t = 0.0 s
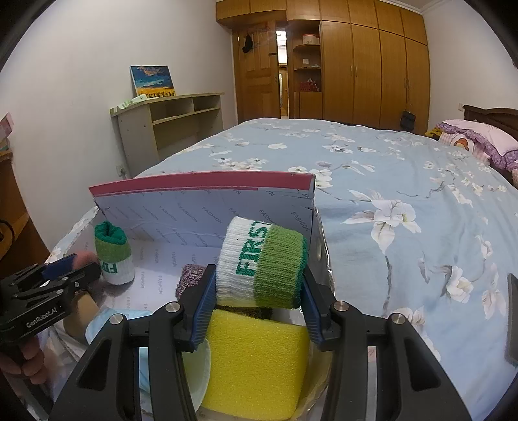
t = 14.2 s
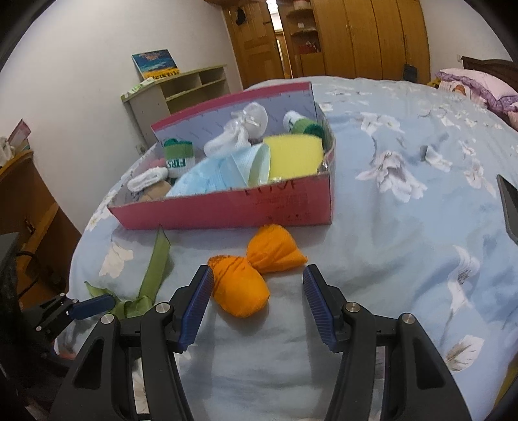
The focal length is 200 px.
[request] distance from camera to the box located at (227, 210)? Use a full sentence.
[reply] The camera is separated from the box located at (227, 210) by 16.8 cm.
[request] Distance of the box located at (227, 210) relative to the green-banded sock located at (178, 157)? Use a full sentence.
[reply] The distance of the green-banded sock located at (178, 157) from the box located at (227, 210) is about 14.4 cm.
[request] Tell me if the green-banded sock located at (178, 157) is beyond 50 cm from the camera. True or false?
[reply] False
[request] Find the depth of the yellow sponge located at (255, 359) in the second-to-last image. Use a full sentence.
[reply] The z-distance from the camera to the yellow sponge located at (255, 359) in the second-to-last image is 8.0 cm.
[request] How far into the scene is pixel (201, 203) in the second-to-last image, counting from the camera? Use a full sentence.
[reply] From where the picture was taken, pixel (201, 203) in the second-to-last image is about 17.5 cm away.
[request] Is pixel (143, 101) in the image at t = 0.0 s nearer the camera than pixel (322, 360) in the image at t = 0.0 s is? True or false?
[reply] False
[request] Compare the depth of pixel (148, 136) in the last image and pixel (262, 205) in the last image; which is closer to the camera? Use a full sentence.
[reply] Between pixel (148, 136) in the last image and pixel (262, 205) in the last image, the one that comes first in depth is pixel (262, 205) in the last image.
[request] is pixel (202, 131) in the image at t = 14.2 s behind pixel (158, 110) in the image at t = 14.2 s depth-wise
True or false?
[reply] False
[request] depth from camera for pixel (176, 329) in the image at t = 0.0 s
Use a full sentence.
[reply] Along the camera's viewing axis, pixel (176, 329) in the image at t = 0.0 s is 6.4 cm out.
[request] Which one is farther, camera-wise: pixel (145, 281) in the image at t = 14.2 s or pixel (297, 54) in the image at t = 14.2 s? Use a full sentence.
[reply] Of pixel (145, 281) in the image at t = 14.2 s and pixel (297, 54) in the image at t = 14.2 s, the camera is farther from pixel (297, 54) in the image at t = 14.2 s.
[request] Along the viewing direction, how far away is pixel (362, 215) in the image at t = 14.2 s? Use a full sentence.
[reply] The camera is separated from pixel (362, 215) in the image at t = 14.2 s by 15.5 cm.
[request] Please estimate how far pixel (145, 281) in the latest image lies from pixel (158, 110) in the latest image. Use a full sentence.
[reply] From pixel (145, 281) in the latest image to pixel (158, 110) in the latest image it is 144.8 cm.
